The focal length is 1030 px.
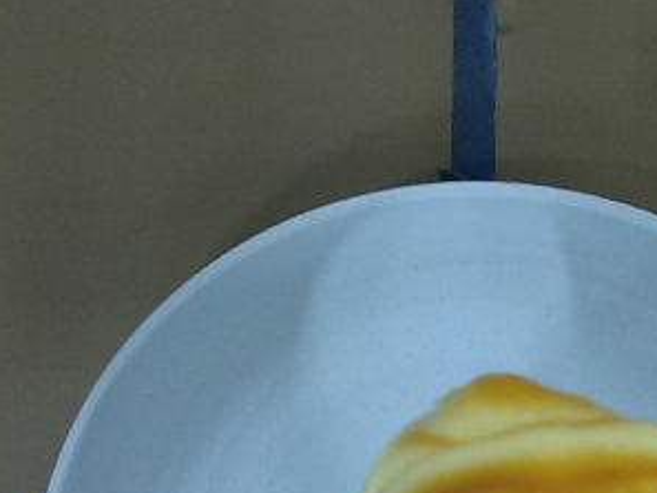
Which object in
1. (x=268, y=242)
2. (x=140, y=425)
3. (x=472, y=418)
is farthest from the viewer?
(x=140, y=425)

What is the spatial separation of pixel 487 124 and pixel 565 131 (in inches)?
0.69

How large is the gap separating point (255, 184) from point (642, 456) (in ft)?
0.425

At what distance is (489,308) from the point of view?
23.2cm

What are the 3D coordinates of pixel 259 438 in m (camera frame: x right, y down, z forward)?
(-0.016, 0.046, 0.247)

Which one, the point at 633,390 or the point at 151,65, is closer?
the point at 633,390

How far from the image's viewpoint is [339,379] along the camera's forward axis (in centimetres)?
24.2

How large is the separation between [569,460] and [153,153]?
143 millimetres

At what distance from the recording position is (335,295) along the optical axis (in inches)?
9.15

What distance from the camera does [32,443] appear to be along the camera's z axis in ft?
0.872

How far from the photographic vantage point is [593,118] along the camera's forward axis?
0.227m

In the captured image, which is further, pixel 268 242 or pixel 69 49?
pixel 69 49

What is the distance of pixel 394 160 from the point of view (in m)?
0.238

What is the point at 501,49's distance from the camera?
0.230 metres

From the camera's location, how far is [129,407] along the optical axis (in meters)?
0.233

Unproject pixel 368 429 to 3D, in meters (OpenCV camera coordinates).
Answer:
(0.009, 0.043, 0.242)

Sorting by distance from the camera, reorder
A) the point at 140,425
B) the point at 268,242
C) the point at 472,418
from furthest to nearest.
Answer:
the point at 140,425, the point at 268,242, the point at 472,418

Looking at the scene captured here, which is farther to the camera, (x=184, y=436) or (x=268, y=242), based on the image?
(x=184, y=436)

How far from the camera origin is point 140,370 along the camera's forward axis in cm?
22.9

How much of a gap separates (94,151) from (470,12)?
0.313 ft

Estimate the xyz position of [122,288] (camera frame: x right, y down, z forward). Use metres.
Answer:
(-0.050, 0.010, 0.256)

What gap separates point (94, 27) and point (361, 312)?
0.304 feet
